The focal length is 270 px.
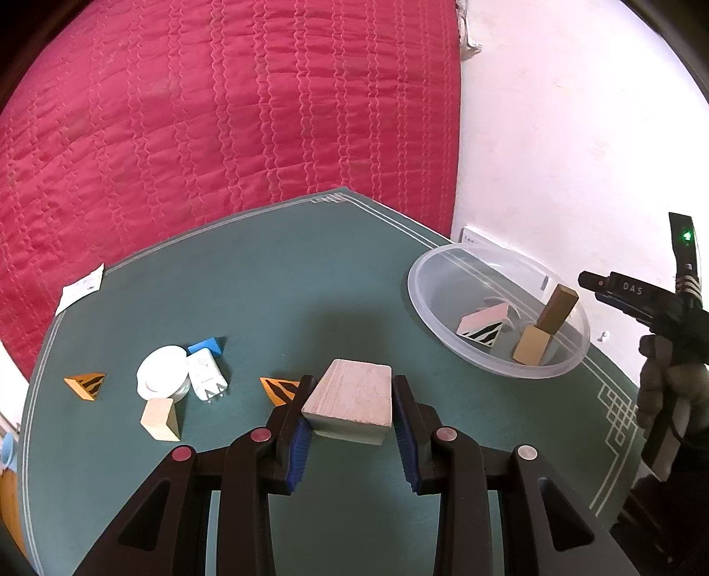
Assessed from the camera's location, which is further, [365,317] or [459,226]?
[459,226]

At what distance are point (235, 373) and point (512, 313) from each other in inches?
12.37

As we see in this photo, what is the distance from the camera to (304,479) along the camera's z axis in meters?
0.167

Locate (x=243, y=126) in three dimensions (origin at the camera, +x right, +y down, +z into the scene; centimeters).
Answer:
(-25.8, -42.2, 47.8)

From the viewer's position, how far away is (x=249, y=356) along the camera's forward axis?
0.254 meters

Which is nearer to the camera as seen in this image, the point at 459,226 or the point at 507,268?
the point at 507,268

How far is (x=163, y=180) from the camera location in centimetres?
44.4

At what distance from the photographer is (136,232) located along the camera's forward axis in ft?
1.507

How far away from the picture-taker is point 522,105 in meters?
0.549

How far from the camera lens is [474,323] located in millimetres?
262

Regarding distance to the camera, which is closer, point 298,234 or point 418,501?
point 418,501

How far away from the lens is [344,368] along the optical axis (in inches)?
4.41

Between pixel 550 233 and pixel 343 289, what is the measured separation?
753 millimetres

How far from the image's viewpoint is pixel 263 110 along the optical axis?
0.476m

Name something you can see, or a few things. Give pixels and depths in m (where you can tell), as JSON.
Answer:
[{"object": "wooden block", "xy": [158, 419], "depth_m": 0.168}, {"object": "charger", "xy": [206, 375], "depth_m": 0.210}, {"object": "white disc", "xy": [161, 375], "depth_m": 0.207}, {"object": "paper slip", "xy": [82, 288]}, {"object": "clear bowl", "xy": [426, 310]}]

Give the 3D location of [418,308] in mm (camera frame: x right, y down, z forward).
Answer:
(59, -4, 256)

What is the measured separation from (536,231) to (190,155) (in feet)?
3.281

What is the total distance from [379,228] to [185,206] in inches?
17.65
